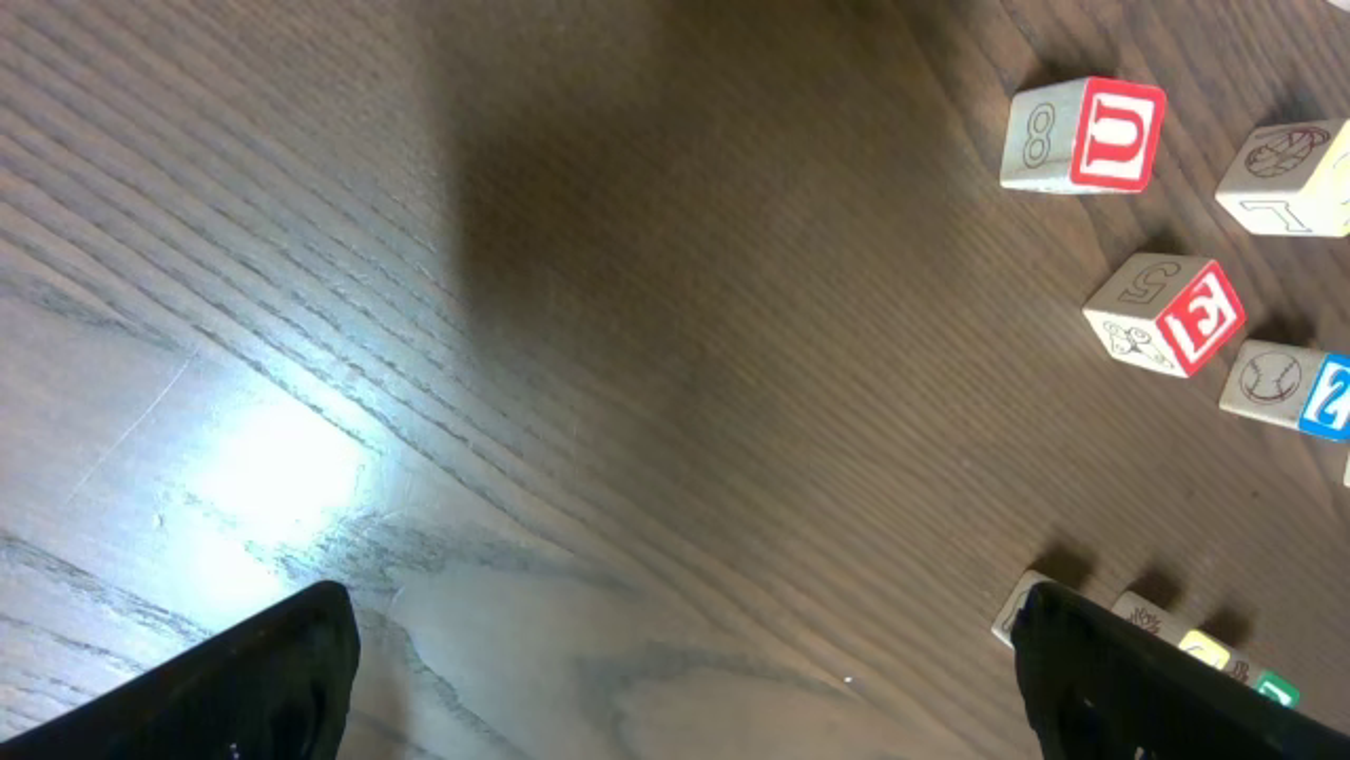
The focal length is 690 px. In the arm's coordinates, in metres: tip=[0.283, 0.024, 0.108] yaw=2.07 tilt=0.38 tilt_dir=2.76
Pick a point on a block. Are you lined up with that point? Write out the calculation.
Block: at (1085, 123)
Going straight down, the gripper lands at: (561, 408)
Gap right in the image ≈ 0.152 m
Gap up in the image ≈ 0.086 m
Image right, in the arm's axes = (cos(yaw), sin(yaw)) = (cos(2.07), sin(2.07)) = (-0.479, 0.878)
Image up, in the arm's axes = (-sin(yaw), cos(yaw)) = (-0.878, -0.479)
Move = gap right * image right + gap up * image up = 0.152 * (-0.479, 0.878) + 0.086 * (-0.878, -0.479) = (-0.148, 0.092) m
New position = tip + move = (0.283, 0.024) + (-0.148, 0.092) = (0.135, 0.116) m
Length of the move = sqrt((-0.148)^2 + 0.092^2) = 0.174 m
Lined up (within 0.02 m)? 0.174 >= 0.02, so no
